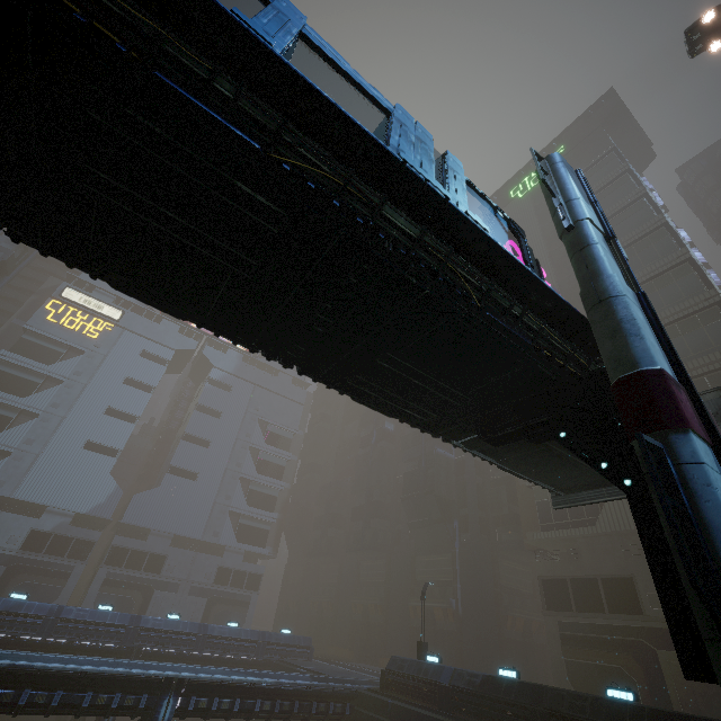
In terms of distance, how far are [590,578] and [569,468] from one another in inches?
1053

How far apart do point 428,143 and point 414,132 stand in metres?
0.43

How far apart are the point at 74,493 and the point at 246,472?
25.2 meters

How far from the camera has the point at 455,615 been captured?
3772cm

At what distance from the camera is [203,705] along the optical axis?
2062 centimetres

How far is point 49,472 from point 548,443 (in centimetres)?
6605

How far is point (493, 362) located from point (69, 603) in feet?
369

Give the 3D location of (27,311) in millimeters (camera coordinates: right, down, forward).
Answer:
(-56416, -8305, 61094)

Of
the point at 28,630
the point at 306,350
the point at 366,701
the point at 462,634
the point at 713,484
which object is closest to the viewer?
the point at 713,484

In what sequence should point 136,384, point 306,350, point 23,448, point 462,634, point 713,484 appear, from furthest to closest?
1. point 136,384
2. point 23,448
3. point 462,634
4. point 306,350
5. point 713,484

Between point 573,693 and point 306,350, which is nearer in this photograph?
point 306,350

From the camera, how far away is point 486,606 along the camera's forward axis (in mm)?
36906

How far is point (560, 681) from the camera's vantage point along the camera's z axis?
2866 centimetres

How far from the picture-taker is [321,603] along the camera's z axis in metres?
56.3

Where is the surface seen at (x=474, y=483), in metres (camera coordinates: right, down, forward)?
(14.10, 15.22, 44.47)

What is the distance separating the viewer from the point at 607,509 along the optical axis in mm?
31156

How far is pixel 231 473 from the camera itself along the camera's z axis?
6588 cm

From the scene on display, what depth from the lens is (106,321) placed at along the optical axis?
213 ft

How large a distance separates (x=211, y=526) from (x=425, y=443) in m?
39.3

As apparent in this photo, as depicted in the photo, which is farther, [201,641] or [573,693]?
[201,641]

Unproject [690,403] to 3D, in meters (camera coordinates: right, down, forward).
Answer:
(5.44, 0.72, 5.95)

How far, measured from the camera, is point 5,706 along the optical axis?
55.8 feet

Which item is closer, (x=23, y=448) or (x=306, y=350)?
(x=306, y=350)
